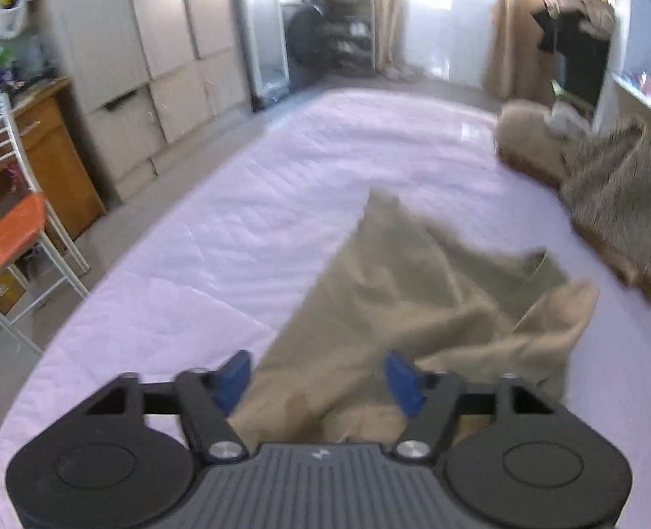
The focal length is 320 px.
Query: how far is it the surface at (382, 71) to the surface at (211, 304)
Answer in a sentence.
Result: The distance from the surface at (382, 71) to the surface at (211, 304) is 2.85 m.
Query: Distance of the surface at (98, 224) from the lens? Answer in a sentence.
Result: Along the camera's viewing axis, the surface at (98, 224) is 1.28 m out.
Query: Distance of the surface at (160, 168) from the lens? Answer in a sentence.
Result: The camera sees the surface at (160, 168) at a depth of 1.49 m.
Query: What depth would a depth sensor at the camera report for the surface at (211, 304)? Answer in a sentence.
Result: The estimated depth of the surface at (211, 304) from the camera is 0.29 m.
Query: Is the surface at (427, 515) further away from the camera than the surface at (132, 127)?
Result: nope
